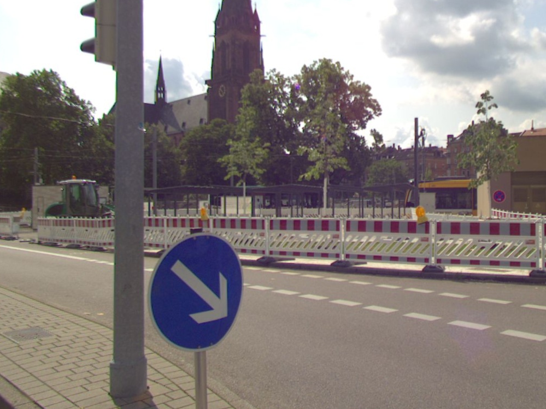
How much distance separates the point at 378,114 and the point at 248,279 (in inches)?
2466

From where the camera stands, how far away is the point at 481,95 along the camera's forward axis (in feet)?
62.1

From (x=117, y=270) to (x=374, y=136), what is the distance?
6255 cm

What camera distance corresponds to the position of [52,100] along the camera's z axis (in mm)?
81865

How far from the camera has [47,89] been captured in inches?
3215

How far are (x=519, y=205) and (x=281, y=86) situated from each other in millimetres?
54528

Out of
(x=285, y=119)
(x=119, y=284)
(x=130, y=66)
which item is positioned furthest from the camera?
(x=285, y=119)

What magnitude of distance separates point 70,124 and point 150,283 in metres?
74.2

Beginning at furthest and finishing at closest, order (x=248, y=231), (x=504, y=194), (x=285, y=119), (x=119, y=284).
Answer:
(x=285, y=119)
(x=504, y=194)
(x=248, y=231)
(x=119, y=284)

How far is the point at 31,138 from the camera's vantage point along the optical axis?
78.7 metres

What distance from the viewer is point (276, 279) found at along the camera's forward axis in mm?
10946

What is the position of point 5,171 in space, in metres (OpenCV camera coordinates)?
(-36.17, -4.53, 80.57)

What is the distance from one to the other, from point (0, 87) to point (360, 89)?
165 ft

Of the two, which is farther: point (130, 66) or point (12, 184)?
point (12, 184)

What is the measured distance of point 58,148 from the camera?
3234 inches

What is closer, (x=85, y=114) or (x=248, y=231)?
(x=248, y=231)

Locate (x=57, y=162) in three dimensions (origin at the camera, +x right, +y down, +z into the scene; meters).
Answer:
(-28.99, -5.71, 79.40)

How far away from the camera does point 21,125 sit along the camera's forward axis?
79.5m

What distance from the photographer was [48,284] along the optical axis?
10928 mm

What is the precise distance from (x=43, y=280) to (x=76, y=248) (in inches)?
396

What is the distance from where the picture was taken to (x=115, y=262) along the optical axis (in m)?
15.9

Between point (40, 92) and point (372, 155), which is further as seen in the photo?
point (40, 92)

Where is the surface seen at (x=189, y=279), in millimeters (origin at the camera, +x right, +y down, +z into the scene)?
(-1629, 1471, 11423)
